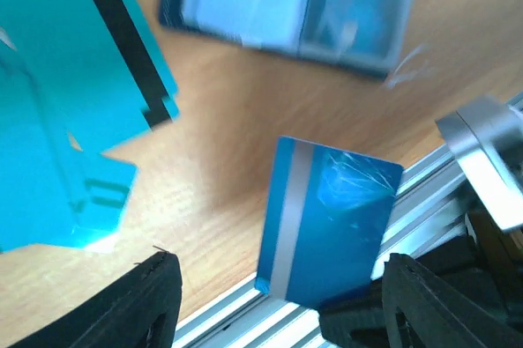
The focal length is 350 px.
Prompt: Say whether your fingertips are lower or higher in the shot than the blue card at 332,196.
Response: lower

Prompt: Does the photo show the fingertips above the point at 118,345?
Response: yes

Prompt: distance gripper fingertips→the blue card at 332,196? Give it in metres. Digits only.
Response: 0.055

